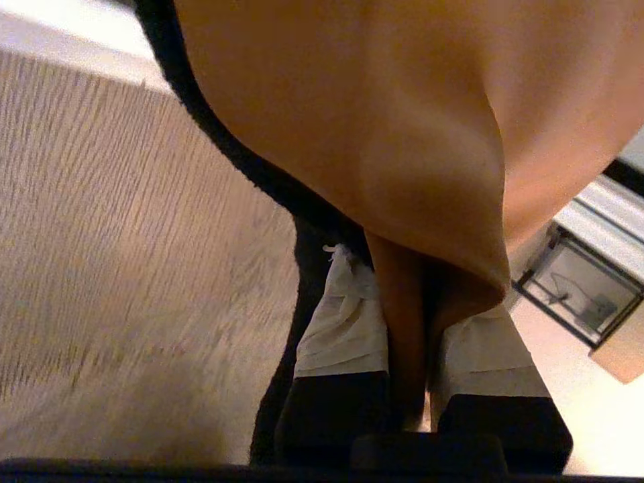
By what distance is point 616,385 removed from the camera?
2.23 m

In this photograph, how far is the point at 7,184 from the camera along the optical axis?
0.829ft

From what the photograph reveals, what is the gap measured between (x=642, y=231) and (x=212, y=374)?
532mm

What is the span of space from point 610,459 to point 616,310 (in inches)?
33.15

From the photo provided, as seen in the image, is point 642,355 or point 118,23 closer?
point 118,23

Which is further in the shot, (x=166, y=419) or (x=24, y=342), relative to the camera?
(x=166, y=419)

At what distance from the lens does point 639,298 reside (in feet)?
6.16

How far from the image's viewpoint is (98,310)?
0.35 meters

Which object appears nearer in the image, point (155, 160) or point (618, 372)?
point (155, 160)

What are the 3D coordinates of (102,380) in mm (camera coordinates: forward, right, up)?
(404, -196, -125)

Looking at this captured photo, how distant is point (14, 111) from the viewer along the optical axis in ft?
0.77

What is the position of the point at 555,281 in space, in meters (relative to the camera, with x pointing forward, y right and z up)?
(2.461, 1.387, -0.237)

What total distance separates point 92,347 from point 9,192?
0.535ft

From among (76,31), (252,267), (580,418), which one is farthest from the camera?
(580,418)

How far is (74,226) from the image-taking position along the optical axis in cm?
29.6

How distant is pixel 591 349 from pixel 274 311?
2166mm

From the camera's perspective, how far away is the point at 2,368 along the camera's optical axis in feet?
1.05

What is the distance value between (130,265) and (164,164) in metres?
0.09

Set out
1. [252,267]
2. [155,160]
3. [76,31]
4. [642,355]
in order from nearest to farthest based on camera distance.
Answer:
[76,31] → [155,160] → [252,267] → [642,355]

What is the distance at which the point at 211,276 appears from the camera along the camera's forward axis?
426 millimetres

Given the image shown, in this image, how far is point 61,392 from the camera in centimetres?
37.4

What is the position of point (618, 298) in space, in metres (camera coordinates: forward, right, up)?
(2.233, 1.630, -0.315)
